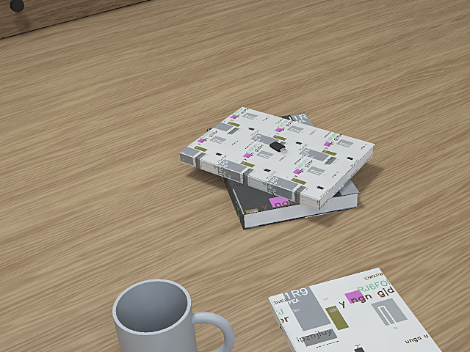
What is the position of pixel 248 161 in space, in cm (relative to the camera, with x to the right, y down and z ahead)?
(1.8, -1.9, 89.8)

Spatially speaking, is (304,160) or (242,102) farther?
(242,102)

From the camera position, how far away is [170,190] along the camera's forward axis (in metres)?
0.92

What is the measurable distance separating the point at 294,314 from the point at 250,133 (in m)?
0.33

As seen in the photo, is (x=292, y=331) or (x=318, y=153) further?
(x=318, y=153)

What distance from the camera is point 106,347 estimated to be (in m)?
0.70

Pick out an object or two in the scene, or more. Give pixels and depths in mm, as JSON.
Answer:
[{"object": "book", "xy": [272, 170], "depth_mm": 878}]

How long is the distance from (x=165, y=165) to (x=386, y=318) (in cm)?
41.0

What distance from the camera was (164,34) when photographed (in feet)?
4.53

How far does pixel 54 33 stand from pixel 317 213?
0.81 metres

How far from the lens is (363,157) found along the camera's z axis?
90.0 cm

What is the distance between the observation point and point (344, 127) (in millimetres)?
1034

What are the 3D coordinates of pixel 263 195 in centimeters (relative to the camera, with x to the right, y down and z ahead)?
(3.5, 2.4, 86.1)

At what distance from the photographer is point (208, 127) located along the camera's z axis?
105.9 cm

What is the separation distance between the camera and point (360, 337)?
0.67 metres

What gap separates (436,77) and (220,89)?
35.9 centimetres

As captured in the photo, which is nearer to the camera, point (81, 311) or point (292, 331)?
point (292, 331)

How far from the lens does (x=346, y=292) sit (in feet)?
2.38
